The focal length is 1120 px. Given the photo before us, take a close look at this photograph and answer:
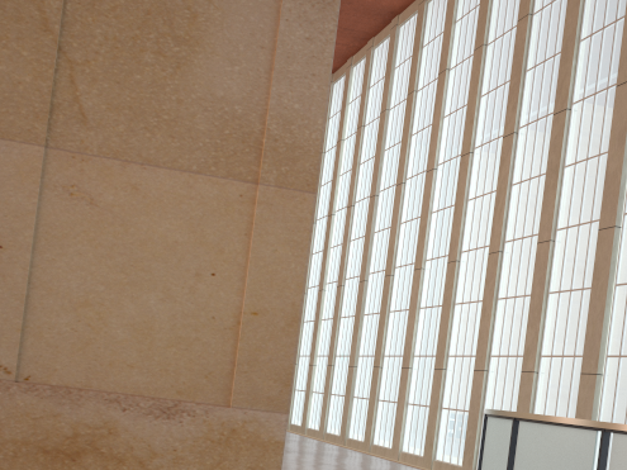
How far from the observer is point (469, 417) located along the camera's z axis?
3287 cm

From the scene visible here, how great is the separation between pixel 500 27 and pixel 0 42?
1104 inches

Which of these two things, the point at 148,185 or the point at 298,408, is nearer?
the point at 148,185

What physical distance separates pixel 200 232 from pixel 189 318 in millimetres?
790

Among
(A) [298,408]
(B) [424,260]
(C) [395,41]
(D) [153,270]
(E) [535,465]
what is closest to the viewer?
(D) [153,270]

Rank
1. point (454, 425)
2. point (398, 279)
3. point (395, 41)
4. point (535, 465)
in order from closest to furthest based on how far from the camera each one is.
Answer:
point (535, 465)
point (454, 425)
point (398, 279)
point (395, 41)

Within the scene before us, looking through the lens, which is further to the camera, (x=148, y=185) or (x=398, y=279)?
(x=398, y=279)

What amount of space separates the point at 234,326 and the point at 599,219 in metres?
18.7

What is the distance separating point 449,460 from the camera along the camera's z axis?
1345 inches

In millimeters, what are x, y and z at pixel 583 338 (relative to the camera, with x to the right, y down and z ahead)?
(6611, 2537, 27332)

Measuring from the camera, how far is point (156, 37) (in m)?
10.4

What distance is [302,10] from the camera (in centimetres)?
1073

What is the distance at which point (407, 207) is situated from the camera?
4231 centimetres

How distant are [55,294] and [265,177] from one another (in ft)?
7.16

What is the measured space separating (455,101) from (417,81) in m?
4.55

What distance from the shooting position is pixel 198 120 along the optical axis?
10.4 meters

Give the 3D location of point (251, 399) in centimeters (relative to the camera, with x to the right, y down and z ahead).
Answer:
(-57, 151, 1022)

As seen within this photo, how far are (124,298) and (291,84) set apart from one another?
99.0 inches

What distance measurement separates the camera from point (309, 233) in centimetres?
1052

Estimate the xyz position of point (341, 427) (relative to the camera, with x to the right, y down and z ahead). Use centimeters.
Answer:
(114, 787, 4540)

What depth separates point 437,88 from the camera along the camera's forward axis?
134 feet

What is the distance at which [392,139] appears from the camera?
45.6 metres

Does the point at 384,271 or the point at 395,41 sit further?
the point at 395,41
